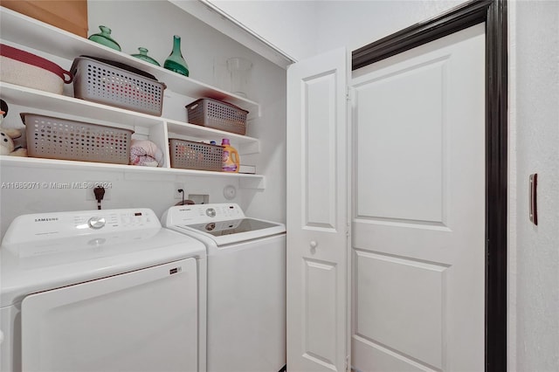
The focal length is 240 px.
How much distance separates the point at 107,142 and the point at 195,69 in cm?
102

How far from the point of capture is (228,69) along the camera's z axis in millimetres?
2117

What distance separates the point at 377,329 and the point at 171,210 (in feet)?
5.17

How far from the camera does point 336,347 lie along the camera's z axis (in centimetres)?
138

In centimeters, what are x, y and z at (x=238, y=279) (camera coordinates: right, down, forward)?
(-23, 52, 131)

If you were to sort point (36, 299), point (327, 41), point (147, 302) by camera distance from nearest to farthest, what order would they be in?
1. point (36, 299)
2. point (147, 302)
3. point (327, 41)

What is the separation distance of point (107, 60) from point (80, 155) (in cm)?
58

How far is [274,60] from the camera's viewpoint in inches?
60.4

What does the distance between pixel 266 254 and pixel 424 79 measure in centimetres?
138

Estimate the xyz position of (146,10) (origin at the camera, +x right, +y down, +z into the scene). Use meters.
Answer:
(-0.96, -1.27, 1.72)

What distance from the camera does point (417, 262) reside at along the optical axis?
1376 millimetres

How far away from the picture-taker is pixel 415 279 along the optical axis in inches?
54.2

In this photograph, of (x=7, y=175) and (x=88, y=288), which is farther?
(x=7, y=175)

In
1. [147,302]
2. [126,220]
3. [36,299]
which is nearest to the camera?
[36,299]

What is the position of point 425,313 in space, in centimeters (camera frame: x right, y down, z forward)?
(83, 73, 135)

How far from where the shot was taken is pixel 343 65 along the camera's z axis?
133cm

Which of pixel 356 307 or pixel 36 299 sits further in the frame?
pixel 356 307

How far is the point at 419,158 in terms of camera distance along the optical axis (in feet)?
4.45

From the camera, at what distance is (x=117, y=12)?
157 centimetres

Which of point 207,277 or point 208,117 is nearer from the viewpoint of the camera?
point 207,277

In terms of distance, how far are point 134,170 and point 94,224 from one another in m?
0.37

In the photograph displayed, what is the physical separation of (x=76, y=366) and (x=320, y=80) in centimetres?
170

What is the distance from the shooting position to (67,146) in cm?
117
